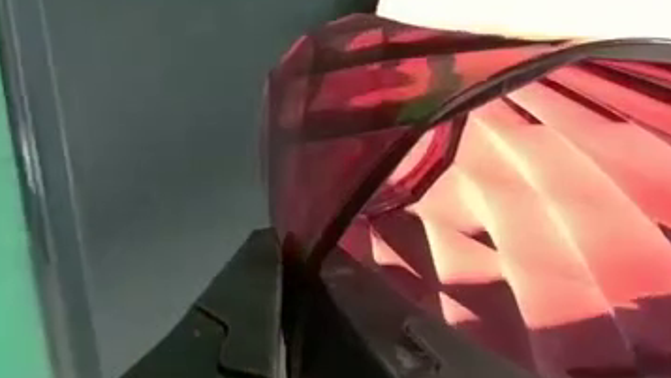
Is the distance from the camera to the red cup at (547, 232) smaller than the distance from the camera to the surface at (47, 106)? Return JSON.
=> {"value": true}
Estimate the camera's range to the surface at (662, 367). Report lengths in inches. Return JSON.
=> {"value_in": 5.5}
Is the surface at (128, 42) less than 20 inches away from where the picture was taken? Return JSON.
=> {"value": true}
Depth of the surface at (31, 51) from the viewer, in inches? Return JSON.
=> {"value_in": 11.0}
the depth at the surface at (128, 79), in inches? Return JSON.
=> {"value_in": 11.9}
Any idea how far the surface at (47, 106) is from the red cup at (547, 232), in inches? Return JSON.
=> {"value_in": 9.4}
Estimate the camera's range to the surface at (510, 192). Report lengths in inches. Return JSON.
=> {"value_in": 6.2}
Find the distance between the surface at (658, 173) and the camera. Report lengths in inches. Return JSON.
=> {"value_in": 5.7}
